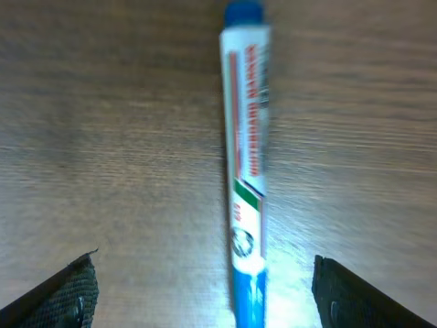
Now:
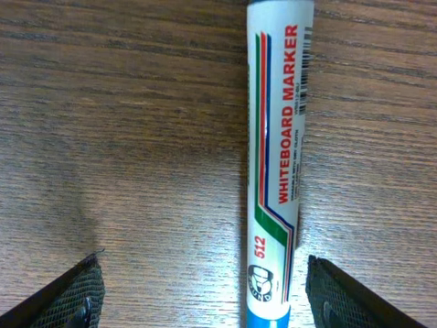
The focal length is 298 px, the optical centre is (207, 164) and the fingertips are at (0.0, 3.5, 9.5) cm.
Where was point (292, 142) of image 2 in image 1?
[257, 129]
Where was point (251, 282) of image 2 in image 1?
[234, 242]
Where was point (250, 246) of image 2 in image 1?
[232, 213]
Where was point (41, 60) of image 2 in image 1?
[67, 75]
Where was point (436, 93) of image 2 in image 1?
[370, 92]
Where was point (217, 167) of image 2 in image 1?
[204, 152]
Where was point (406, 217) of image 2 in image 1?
[358, 191]
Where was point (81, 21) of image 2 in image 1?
[95, 46]
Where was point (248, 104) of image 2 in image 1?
[224, 103]
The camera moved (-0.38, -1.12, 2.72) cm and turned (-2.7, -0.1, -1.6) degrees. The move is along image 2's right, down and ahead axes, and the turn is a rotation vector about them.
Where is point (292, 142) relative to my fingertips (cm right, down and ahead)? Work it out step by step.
Match in image 1: (257, 129)
Lens distortion: small
With the camera's turn undone = (257, 129) rotated by (2.7, 0.1, 1.6) degrees = (259, 116)
Disparity in x = 259 - 292 = -33 px
Pixels from centre = 259 - 207 = 52 px
Depth = (focal length · move right - pixels from centre · move ahead) / disparity = (298 · (-0.38) - 52 · 2.72) / (-33) = (-113.24 - 141.44) / (-33) = -254.68 / (-33) = 7.7 cm
Right of the camera = (x - centre x) · depth / focal length = (292 - 207) · 7.7 / 298 = 2.2 cm
Down from the camera = (y - centre y) · depth / focal length = (142 - 164) · 7.7 / 298 = -0.6 cm
Offset = (right, down, depth) - fingertips = (2.2, -0.6, 7.7) - (0.0, 3.5, 9.5) = (2.2, -4.1, -1.8) cm
Would the fingertips close on that exact spot? no
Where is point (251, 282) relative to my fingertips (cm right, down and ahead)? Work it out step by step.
Match in image 1: (234, 242)
Lens distortion: small
With the camera's turn undone = (234, 242) rotated by (2.7, 0.1, 1.6) degrees = (232, 228)
Disparity in y = 228 - 282 = -54 px
Pixels from centre = 228 - 164 = 64 px
Depth = (focal length · move down - pixels from centre · move ahead) / disparity = (298 · (-1.12) - 64 · 2.72) / (-54) = (-333.76 - 174.08) / (-54) = -507.84 / (-54) = 9.4 cm
Right of the camera = (x - centre x) · depth / focal length = (251 - 207) · 9.4 / 298 = 1.4 cm
Down from the camera = (y - centre y) · depth / focal length = (282 - 164) · 9.4 / 298 = 3.7 cm
Offset = (right, down, depth) - fingertips = (1.4, 3.7, 9.4) - (0.0, 3.5, 9.5) = (1.4, 0.2, -0.1) cm
Would the fingertips close on that exact spot? yes
